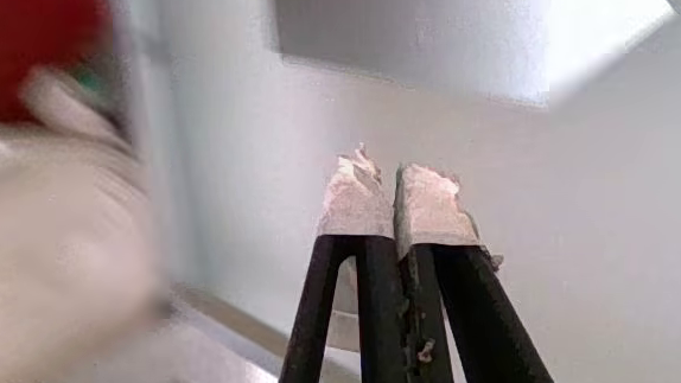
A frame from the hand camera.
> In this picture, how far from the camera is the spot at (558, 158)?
~41 centimetres
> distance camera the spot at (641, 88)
~37 centimetres
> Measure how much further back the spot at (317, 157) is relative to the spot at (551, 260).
~11 centimetres
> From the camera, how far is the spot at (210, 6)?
~57 centimetres
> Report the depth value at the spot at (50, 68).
~70 centimetres
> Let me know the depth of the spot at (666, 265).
~39 centimetres
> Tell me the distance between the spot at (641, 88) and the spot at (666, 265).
~9 centimetres
